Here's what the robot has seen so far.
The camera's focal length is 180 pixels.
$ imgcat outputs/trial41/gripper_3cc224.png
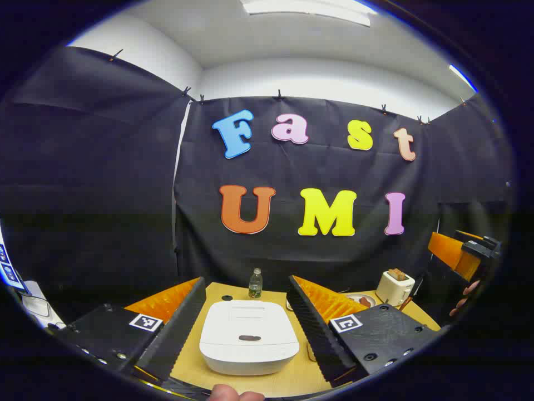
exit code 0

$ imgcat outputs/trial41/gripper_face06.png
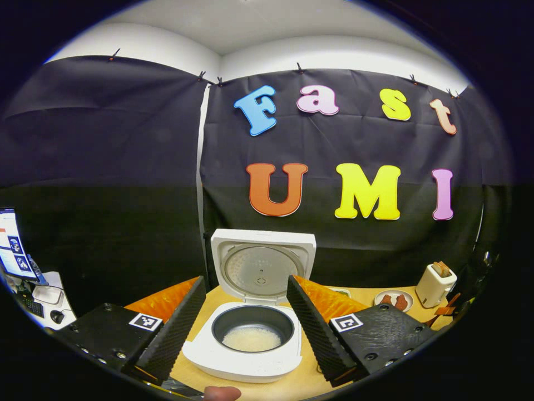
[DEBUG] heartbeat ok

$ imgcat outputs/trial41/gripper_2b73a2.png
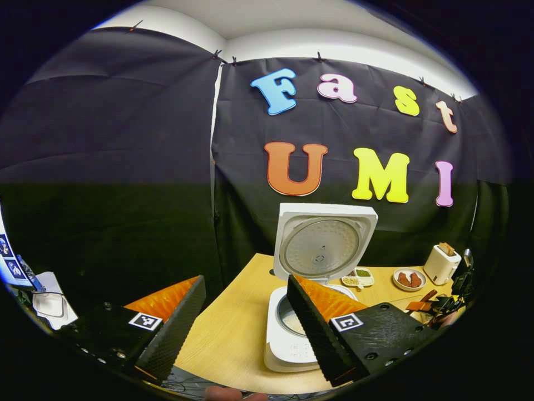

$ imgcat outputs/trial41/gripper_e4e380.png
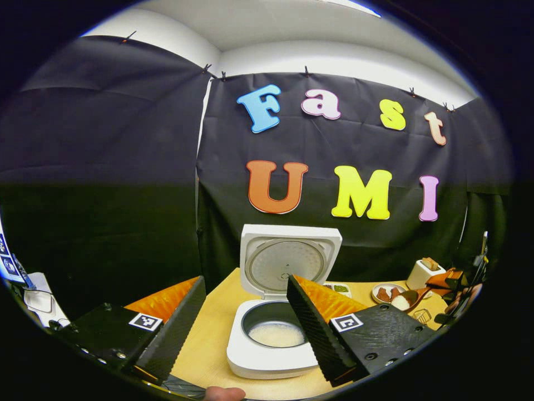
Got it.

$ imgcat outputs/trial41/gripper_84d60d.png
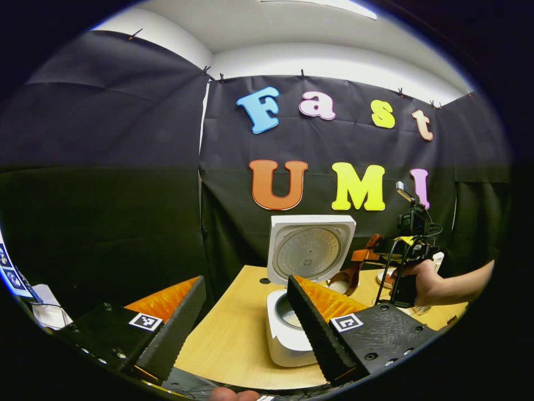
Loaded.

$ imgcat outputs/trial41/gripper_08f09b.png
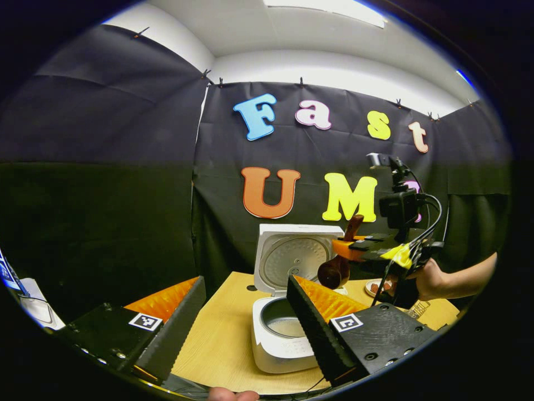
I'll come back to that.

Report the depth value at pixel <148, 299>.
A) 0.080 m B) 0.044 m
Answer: A
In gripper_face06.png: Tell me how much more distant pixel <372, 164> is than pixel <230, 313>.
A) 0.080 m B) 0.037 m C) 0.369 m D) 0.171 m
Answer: C
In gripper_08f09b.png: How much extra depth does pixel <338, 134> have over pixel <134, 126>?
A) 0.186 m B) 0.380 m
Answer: B
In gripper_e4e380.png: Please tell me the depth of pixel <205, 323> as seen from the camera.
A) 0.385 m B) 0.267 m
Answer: A
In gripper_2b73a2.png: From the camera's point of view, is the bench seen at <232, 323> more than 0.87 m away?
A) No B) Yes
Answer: A
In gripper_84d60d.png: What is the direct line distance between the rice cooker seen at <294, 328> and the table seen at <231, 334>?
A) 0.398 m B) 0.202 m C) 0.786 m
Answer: B
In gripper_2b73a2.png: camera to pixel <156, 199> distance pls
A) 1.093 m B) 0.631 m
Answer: B
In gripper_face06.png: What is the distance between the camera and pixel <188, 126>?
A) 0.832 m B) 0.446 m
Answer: A
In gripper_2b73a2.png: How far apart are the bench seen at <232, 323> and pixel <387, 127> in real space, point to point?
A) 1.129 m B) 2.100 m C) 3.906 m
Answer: A
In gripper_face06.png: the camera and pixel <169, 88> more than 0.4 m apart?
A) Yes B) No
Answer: A
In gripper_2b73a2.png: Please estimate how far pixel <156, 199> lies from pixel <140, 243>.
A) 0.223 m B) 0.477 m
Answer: A
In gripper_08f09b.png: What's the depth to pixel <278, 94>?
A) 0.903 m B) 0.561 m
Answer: A
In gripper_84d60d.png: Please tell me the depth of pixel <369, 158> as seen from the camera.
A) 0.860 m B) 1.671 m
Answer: A
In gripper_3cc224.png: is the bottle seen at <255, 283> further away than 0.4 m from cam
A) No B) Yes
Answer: B
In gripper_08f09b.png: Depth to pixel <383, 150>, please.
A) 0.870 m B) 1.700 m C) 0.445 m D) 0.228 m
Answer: A
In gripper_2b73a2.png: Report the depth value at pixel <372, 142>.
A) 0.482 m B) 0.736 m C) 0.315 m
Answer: B
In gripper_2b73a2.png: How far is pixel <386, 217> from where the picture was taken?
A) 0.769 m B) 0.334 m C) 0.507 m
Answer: A
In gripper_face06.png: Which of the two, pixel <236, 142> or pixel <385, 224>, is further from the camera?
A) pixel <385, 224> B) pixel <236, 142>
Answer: B
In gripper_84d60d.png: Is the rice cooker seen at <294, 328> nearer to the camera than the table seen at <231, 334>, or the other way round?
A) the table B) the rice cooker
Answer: B
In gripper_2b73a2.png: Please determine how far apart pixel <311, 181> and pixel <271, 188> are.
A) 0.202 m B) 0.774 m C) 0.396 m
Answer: A
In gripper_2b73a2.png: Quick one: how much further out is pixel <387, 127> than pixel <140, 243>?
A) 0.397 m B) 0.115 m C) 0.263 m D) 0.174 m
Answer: B
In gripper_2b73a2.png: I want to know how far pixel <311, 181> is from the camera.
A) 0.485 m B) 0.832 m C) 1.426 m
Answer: B
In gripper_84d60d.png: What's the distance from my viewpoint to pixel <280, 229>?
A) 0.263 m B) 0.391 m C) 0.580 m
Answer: B
